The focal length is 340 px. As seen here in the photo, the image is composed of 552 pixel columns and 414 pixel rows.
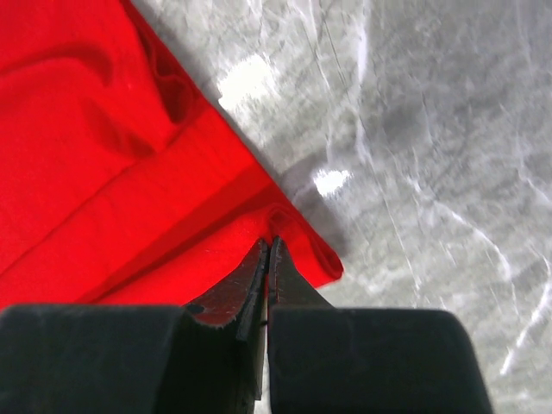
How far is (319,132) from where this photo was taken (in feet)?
0.537

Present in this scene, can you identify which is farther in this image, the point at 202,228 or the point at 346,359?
the point at 202,228

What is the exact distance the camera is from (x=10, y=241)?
0.817ft

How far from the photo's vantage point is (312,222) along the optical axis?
0.191 metres

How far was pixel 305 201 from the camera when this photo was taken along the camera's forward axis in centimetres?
18.5

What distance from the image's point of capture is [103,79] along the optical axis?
15.8 centimetres

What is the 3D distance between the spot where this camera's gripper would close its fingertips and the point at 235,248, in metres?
0.065

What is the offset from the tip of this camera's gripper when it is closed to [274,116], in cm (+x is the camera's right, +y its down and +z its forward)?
(0.1, -6.2, 1.5)

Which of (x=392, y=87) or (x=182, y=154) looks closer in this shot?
(x=392, y=87)

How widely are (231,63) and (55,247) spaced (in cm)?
19.5

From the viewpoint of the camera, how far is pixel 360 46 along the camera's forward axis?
0.141m

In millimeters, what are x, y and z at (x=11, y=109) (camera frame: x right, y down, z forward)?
(-151, -54, 187)

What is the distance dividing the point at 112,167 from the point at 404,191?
0.159 m

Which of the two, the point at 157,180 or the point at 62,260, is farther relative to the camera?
the point at 62,260

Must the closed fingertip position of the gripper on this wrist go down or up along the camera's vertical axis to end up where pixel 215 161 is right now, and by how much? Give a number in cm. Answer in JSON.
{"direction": "up", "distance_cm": 4.2}

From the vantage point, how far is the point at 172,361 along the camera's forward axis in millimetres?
33

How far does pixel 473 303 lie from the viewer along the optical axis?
196 millimetres

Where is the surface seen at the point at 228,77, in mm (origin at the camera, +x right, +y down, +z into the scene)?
(-26, -60, 159)

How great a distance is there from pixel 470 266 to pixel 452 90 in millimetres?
97

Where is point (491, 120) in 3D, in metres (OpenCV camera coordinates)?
(0.090, -0.037, 0.145)

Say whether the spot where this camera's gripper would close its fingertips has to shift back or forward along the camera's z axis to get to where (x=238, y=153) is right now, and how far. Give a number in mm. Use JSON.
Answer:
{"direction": "forward", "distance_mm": 26}

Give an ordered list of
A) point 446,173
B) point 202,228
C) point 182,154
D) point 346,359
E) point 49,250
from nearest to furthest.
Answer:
point 346,359
point 446,173
point 182,154
point 202,228
point 49,250

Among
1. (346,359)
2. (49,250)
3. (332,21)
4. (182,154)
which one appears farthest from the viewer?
(49,250)

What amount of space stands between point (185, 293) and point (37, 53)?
0.169 meters

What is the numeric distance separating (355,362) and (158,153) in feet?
0.576

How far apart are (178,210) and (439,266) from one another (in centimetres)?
15.4

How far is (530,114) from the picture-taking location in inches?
5.52
